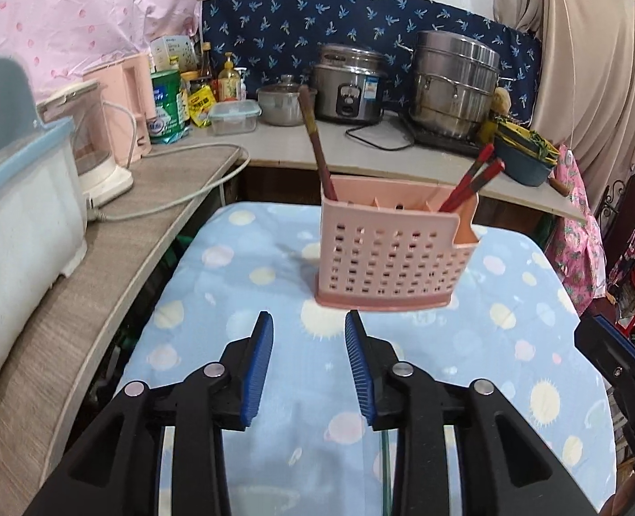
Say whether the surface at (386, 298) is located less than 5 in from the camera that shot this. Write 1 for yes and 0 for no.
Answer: 0
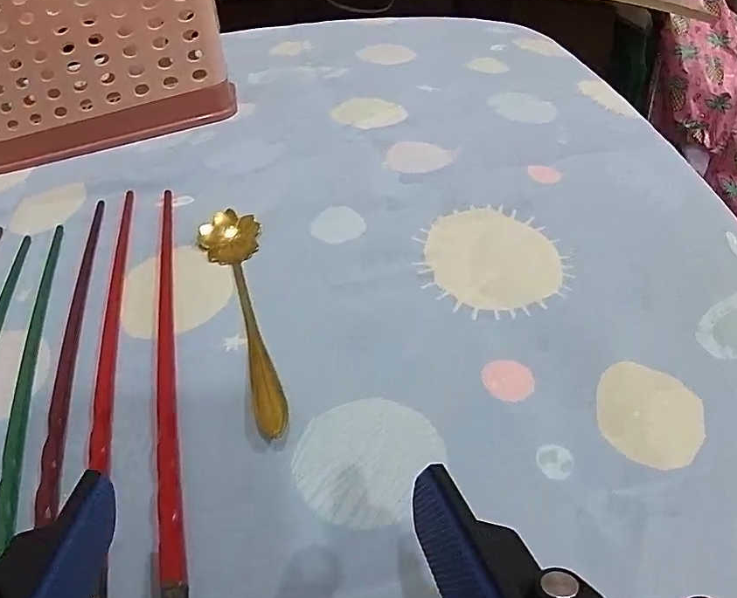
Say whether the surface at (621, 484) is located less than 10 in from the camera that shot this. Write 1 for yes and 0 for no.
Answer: 1
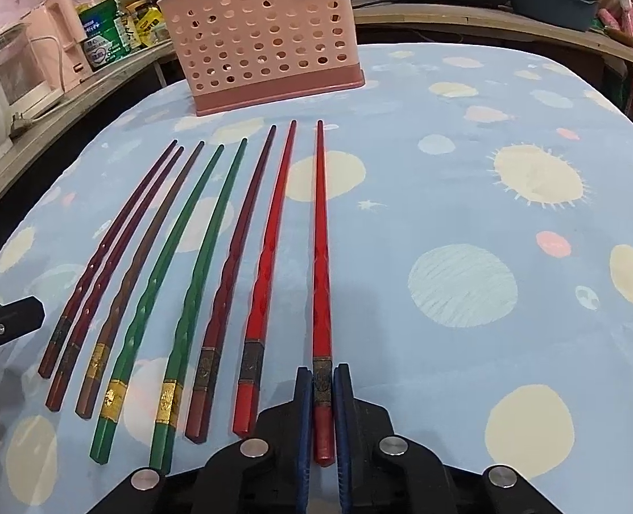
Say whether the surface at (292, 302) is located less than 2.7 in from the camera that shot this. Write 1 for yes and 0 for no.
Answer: 0
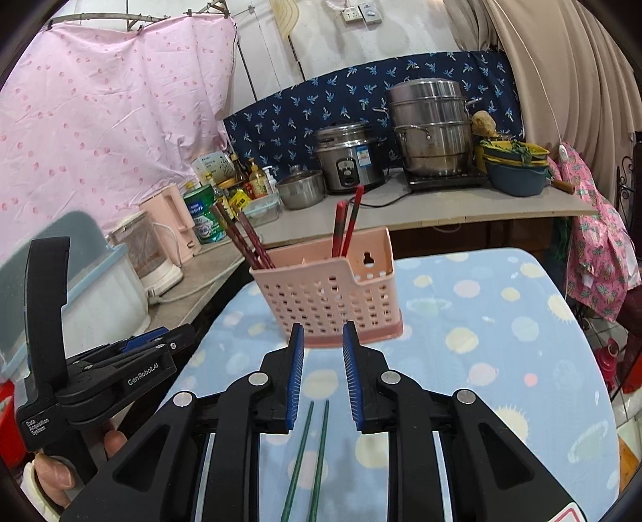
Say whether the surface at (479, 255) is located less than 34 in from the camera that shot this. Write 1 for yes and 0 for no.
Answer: 1
